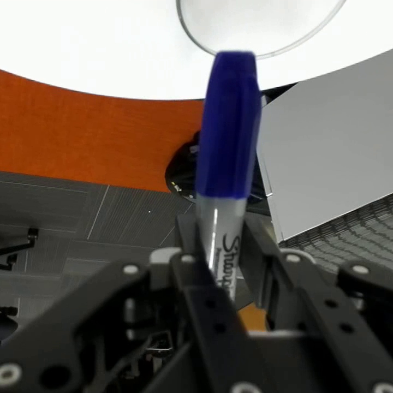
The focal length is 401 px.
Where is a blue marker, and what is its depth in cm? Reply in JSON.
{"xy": [219, 164], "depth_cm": 13.3}
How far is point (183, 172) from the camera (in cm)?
166.7
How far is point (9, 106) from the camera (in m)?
1.415
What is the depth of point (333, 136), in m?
1.136
